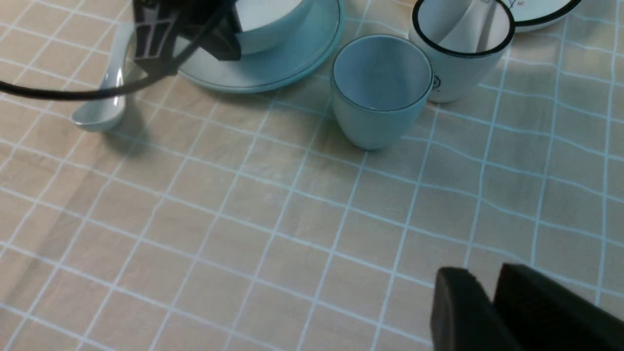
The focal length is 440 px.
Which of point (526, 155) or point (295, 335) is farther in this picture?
point (526, 155)

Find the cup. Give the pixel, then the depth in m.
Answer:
(380, 92), 0.361 m

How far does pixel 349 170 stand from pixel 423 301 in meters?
0.118

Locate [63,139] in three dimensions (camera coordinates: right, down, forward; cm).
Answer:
(-22.4, -3.8, 38.6)

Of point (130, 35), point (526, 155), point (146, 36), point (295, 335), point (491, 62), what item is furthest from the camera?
point (130, 35)

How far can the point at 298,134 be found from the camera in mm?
383

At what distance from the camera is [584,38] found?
43.0cm

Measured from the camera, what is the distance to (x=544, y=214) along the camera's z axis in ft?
1.138

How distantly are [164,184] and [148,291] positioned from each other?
8.8 cm

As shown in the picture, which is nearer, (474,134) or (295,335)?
(295,335)

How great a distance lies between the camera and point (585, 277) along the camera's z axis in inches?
12.76

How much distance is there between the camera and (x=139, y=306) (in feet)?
1.046

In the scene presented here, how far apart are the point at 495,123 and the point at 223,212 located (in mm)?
244

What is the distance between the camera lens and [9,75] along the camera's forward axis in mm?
420

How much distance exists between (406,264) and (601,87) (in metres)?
0.253

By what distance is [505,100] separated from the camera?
1.304 ft

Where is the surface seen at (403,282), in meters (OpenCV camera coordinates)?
(0.061, 0.073, 0.324)

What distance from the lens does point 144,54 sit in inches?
11.08
